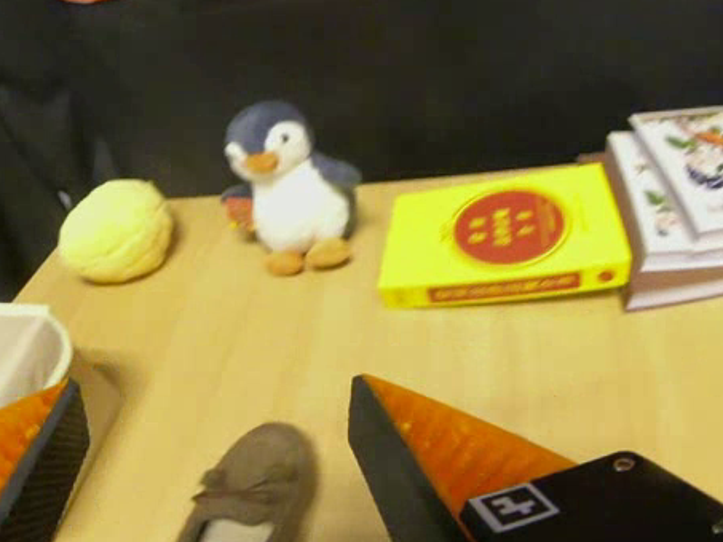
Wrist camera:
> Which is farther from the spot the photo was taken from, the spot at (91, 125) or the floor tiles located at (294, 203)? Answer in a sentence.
I'd need a view that shows the floor tiles, and this one doesn't.
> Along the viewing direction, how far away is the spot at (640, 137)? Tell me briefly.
Somewhere near 611 mm.
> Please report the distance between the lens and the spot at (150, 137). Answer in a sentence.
It's roughly 904 mm from the lens.
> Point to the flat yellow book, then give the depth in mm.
(505, 233), 597 mm
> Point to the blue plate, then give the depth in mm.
I don't see the blue plate anywhere in the frame.
